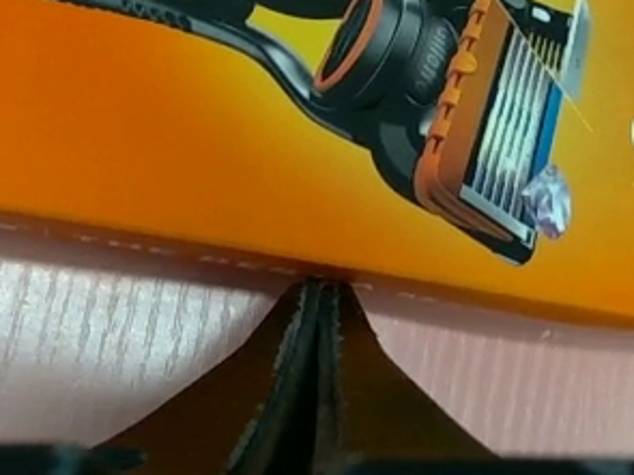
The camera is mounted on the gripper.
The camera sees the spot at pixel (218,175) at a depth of 13.1 cm.
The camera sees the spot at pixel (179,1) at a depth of 13.3 cm.
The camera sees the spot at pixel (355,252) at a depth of 13.5 cm.
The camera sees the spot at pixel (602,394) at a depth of 16.8 cm.
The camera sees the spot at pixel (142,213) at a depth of 12.7 cm.
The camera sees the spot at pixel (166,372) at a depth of 14.7 cm.
